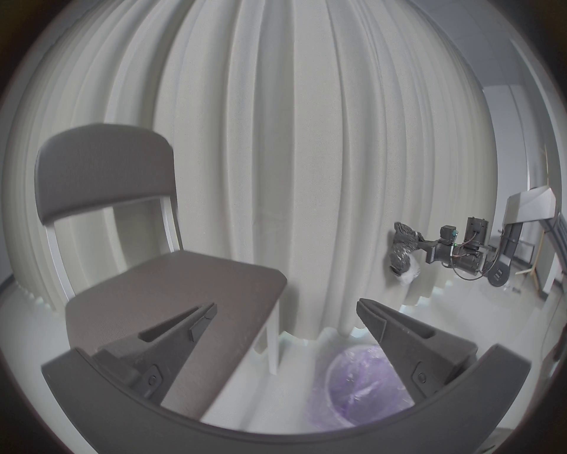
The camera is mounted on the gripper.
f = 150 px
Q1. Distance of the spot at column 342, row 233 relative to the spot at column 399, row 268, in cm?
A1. Approximately 21.6 cm

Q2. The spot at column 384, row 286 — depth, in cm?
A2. Approximately 53.8 cm

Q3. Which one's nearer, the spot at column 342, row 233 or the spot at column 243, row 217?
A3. The spot at column 243, row 217

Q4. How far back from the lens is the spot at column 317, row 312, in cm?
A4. Approximately 50.5 cm

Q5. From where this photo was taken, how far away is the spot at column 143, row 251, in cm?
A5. Approximately 38.8 cm

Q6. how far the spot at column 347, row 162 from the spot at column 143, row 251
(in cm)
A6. Approximately 72.1 cm

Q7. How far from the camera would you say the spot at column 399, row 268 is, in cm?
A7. Approximately 38.2 cm

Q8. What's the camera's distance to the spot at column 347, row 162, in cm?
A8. Approximately 44.5 cm

